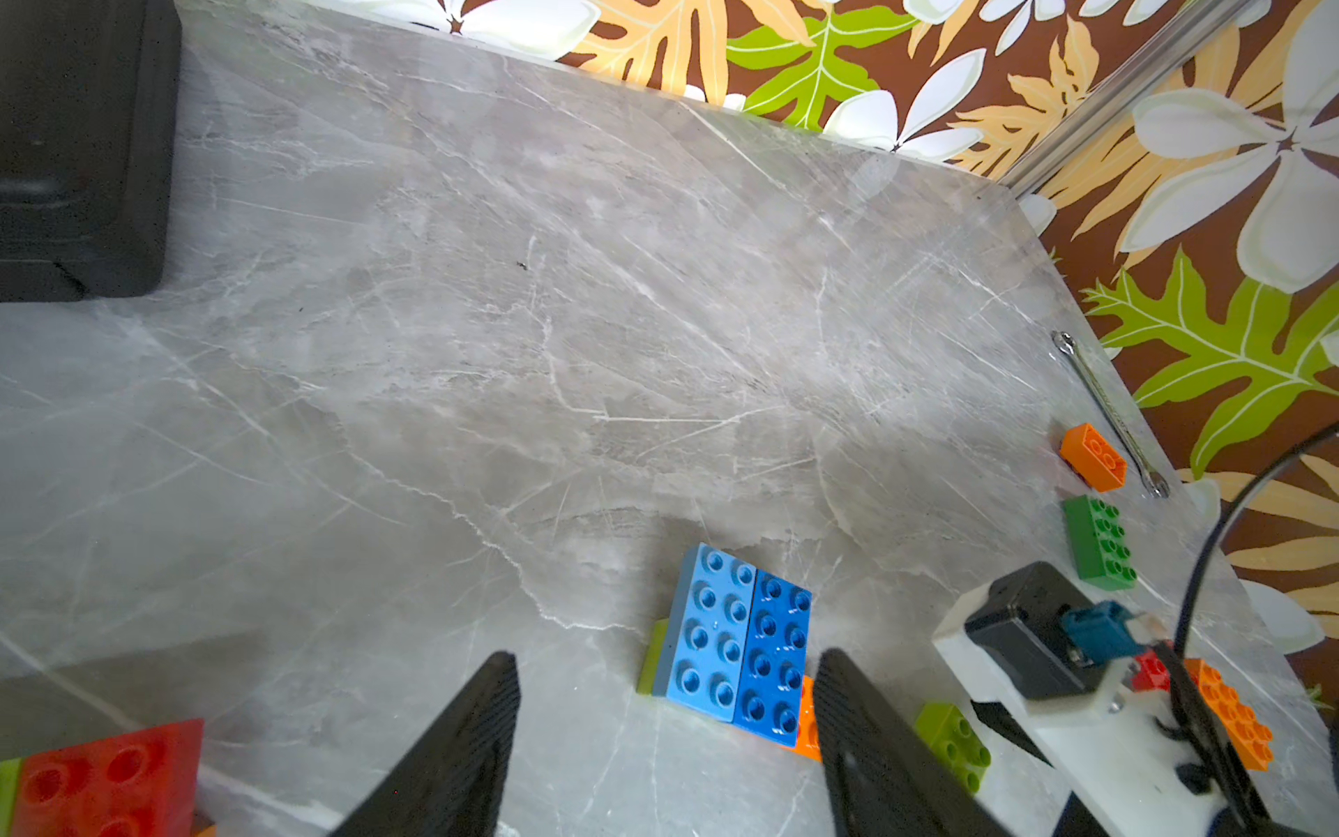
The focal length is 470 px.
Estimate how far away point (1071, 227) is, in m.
0.628
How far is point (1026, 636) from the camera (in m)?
0.163
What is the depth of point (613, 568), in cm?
24.3
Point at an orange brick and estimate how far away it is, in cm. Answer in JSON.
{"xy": [1085, 448], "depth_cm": 40.9}
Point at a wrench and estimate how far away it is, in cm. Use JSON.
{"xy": [1155, 483], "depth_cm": 46.2}
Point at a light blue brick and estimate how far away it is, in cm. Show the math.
Location: (713, 597)
Opposite edges: (668, 622), (744, 640)
Size in the image = √((744 - 668)² + (640 - 622)²) = 78 px
True size ≈ 3.5 cm
Distance from the camera = focal length × true size / size in the image = 470 × 3.5 / 78 = 21.1 cm
